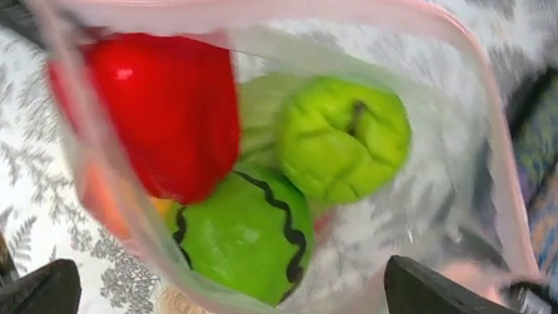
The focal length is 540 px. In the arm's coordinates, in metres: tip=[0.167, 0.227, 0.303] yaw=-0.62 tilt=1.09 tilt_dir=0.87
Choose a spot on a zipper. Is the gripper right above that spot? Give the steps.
Zipper: pixel (262, 5)
Spot straight below the gripper: (178, 297)
Offset right in the image: about 0.011 m
Offset up in the image: about 0.084 m
Image right, in the arm's axes = (cos(yaw), sin(yaw)) = (cos(-0.62), sin(-0.62)) = (0.814, -0.581)
Image up, in the arm's axes = (-sin(yaw), cos(yaw)) = (0.581, 0.814)
Move = offset right * image right + offset up * image up = 0.011 * (0.814, -0.581) + 0.084 * (0.581, 0.814) = (0.058, 0.062) m
Goal = tip + move = (0.167, 0.227) + (0.058, 0.062) = (0.225, 0.289) m
Length of the move = sqrt(0.058^2 + 0.062^2) = 0.085 m
Lined up (within 0.02 m)? 0.085 >= 0.02, so no
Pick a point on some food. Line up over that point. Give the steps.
Food: pixel (174, 113)
Spot straight below the gripper: (178, 297)
Offset right in the image: about -0.014 m
Offset up in the image: about 0.060 m
Image right, in the arm's axes = (cos(yaw), sin(yaw)) = (cos(-0.62), sin(-0.62)) = (0.814, -0.581)
Image up, in the arm's axes = (-sin(yaw), cos(yaw)) = (0.581, 0.814)
Move = offset right * image right + offset up * image up = -0.014 * (0.814, -0.581) + 0.060 * (0.581, 0.814) = (0.023, 0.057) m
Goal = tip + move = (0.167, 0.227) + (0.023, 0.057) = (0.190, 0.284) m
Length of the move = sqrt(0.023^2 + 0.057^2) = 0.061 m
Lined up already (within 0.02 m)? 0.061 >= 0.02, so no
